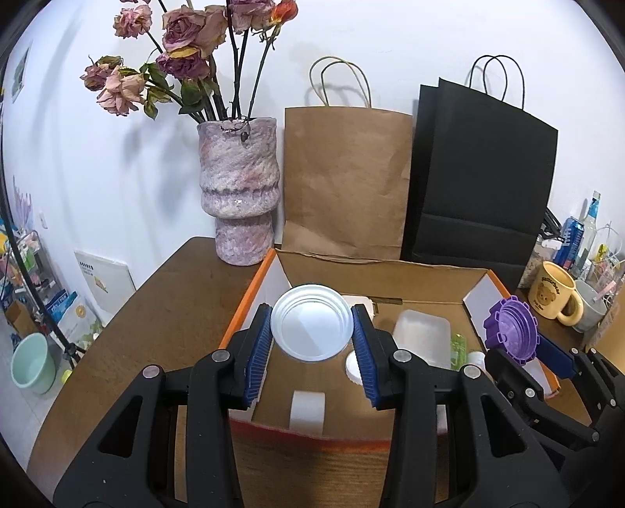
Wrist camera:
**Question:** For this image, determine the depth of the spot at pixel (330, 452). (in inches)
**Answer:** I'd say 5.8 in.

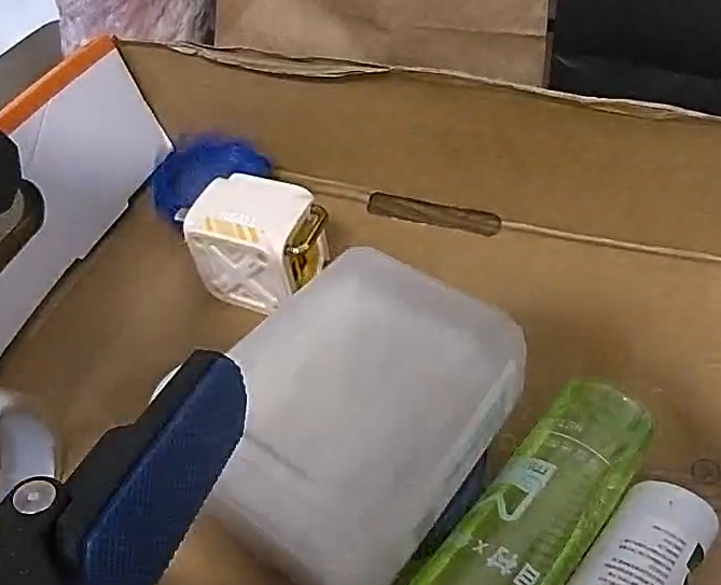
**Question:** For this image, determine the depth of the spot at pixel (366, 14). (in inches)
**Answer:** I'd say 12.1 in.

